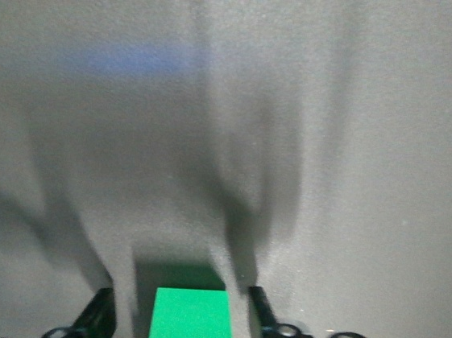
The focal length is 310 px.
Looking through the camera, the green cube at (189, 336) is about 121 mm away.
